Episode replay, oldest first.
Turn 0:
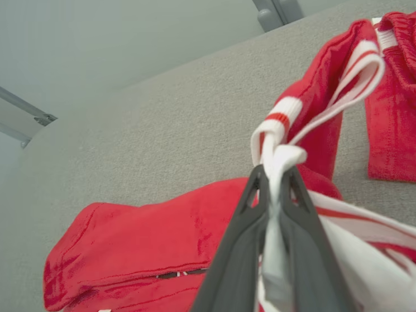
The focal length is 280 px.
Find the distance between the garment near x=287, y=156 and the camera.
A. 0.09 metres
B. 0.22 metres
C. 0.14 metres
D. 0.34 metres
A
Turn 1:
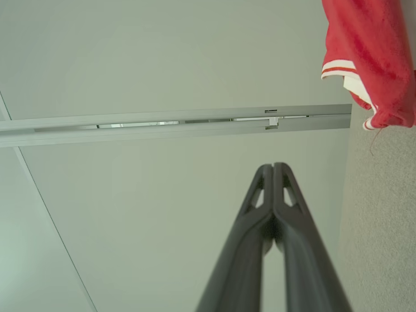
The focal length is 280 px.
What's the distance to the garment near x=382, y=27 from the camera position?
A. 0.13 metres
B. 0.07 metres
A
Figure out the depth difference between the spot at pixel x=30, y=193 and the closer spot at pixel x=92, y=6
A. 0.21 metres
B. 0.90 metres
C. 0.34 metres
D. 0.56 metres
A
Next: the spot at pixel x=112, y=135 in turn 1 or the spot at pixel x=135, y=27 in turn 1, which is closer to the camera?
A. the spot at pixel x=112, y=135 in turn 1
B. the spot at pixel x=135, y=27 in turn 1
B
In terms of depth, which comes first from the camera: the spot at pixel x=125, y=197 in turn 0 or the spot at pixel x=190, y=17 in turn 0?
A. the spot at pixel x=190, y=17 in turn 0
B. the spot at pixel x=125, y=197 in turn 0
B
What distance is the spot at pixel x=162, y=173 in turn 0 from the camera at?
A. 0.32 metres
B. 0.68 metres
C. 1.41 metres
A
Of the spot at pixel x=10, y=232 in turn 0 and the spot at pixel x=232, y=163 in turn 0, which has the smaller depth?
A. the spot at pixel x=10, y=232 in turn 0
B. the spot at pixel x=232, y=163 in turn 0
B
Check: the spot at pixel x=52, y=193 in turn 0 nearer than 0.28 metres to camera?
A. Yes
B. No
B
